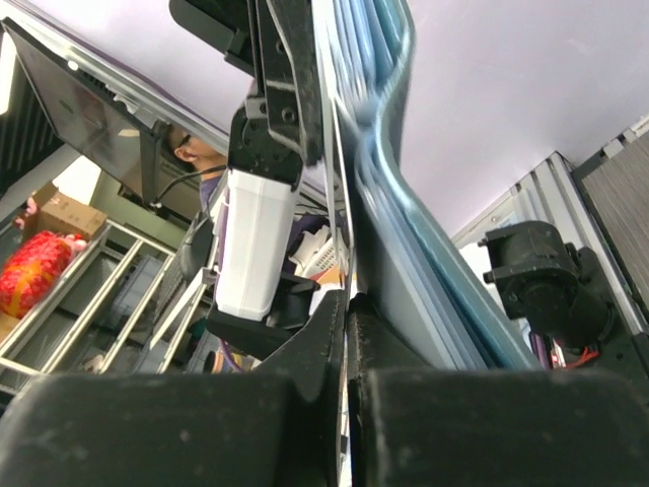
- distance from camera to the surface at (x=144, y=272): 4.004 m
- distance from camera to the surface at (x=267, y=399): 0.035 m
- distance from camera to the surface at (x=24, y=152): 3.926 m
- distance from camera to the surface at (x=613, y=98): 0.584 m
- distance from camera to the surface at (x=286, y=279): 0.498 m
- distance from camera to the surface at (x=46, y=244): 3.490 m
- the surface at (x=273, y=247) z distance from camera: 0.398 m
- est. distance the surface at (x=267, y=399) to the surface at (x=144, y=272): 4.282 m
